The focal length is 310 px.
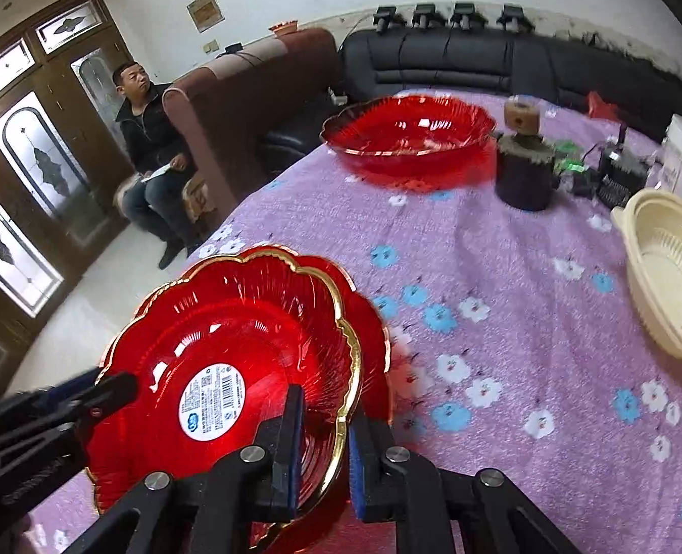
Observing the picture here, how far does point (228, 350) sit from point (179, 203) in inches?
60.58

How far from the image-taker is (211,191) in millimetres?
1326

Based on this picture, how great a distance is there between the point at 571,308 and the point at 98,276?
110.47 inches

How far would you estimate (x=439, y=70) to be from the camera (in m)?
1.062

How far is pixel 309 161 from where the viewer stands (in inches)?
14.85

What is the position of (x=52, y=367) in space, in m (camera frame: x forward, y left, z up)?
(1.432, 2.066, -0.582)

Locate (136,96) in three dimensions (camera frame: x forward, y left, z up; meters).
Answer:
(1.152, 1.017, 0.985)

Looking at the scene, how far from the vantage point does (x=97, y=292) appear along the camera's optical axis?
183.4 centimetres

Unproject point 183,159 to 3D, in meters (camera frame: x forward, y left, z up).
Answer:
(1.357, 0.783, 0.624)

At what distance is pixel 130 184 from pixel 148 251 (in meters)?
0.641

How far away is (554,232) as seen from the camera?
0.719 ft

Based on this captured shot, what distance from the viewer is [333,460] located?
0.269 ft

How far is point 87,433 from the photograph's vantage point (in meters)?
0.094

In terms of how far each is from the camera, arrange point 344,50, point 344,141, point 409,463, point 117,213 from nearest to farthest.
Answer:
point 409,463, point 344,141, point 344,50, point 117,213

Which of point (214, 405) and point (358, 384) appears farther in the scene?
point (214, 405)

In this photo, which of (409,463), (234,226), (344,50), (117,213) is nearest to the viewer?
(409,463)

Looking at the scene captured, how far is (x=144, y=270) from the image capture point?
1.782 metres

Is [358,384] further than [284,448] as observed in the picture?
Yes

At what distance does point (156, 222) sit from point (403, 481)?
1873 millimetres

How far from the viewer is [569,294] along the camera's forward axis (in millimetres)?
179

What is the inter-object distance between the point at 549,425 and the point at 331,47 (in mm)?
1857

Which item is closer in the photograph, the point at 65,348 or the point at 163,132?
the point at 163,132

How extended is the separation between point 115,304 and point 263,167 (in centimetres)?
134.3
